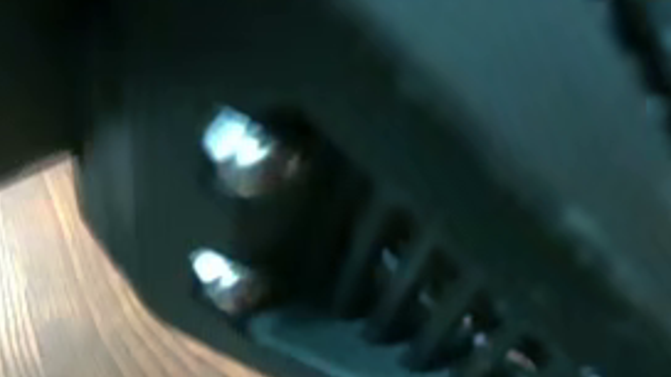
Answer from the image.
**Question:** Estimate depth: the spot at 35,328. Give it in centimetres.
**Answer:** around 53.9 centimetres

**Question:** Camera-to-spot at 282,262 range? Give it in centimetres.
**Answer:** around 7.4 centimetres

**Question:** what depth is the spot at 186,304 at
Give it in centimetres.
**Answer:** around 8.2 centimetres

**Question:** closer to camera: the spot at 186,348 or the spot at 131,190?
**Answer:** the spot at 131,190

